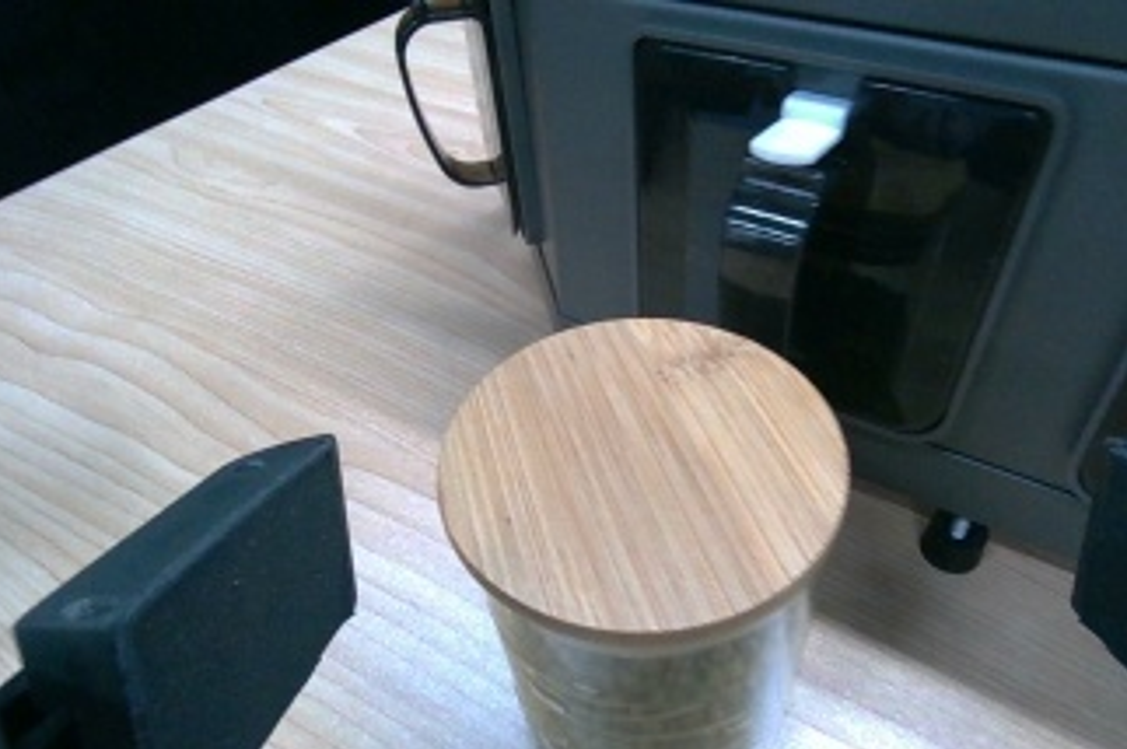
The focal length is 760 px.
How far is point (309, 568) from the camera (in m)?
0.078
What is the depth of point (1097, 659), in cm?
18.7
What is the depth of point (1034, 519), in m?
0.184
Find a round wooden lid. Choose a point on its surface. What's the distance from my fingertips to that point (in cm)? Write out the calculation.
Where the fingertips would meet: pixel (702, 463), depth: about 11.2 cm
Round wooden lid: pixel (645, 463), depth: about 12.4 cm
Ahead = object depth - fingertip depth = 12.4 - 11.2 = 1.2 cm
Right of the fingertips: about -0.8 cm
Down from the fingertips: about 0.1 cm
Straight-line distance = sqrt(ahead^2 + right^2 + down^2) = sqrt(1.2^2 + (-0.8)^2 + 0.1^2) = 1.4 cm
